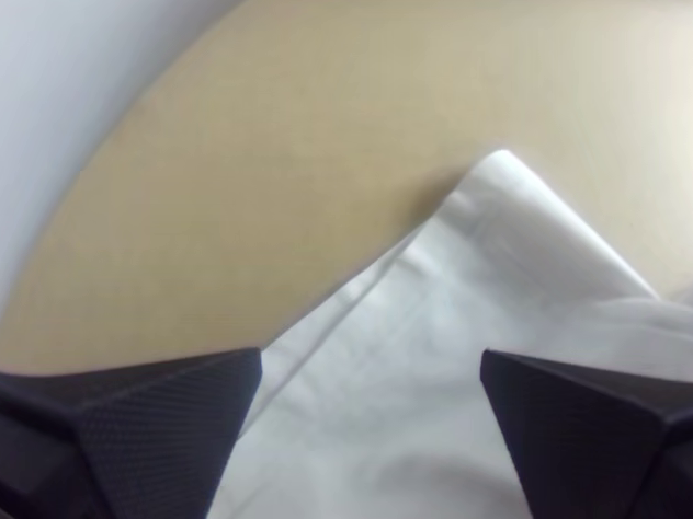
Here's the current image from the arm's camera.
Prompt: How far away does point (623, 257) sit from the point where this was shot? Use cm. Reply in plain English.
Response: Point (623, 257) has a depth from the camera of 15.9 cm.

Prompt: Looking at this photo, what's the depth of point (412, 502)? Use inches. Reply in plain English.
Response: Point (412, 502) appears at a camera distance of 6.3 in.

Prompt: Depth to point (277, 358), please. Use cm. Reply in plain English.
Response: Seen from the camera, point (277, 358) lies at a depth of 19.1 cm.

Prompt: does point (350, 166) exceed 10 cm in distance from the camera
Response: yes

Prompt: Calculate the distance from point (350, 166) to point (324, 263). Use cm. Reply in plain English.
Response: The actual distance between point (350, 166) and point (324, 263) is close to 5.5 cm.

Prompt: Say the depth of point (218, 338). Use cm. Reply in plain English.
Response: From the lens, point (218, 338) is about 20.2 cm away.

